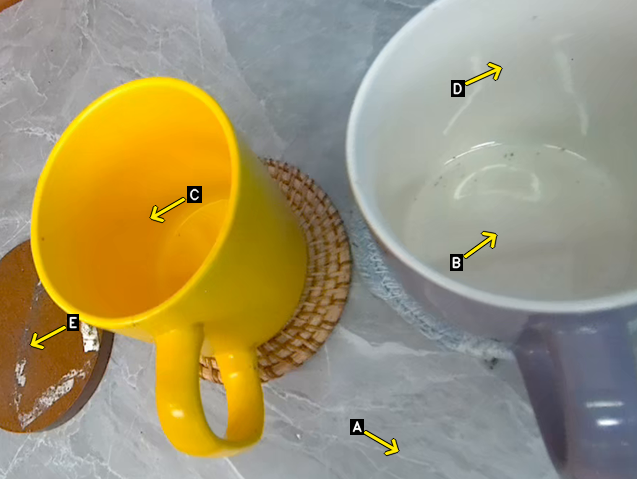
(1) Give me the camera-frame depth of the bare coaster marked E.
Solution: ~24.7 cm
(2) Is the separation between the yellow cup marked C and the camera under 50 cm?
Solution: yes
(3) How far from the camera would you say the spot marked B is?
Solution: ~22.3 cm
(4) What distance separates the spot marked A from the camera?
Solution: ~21.1 cm
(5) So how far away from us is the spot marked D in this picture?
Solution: ~18.1 cm
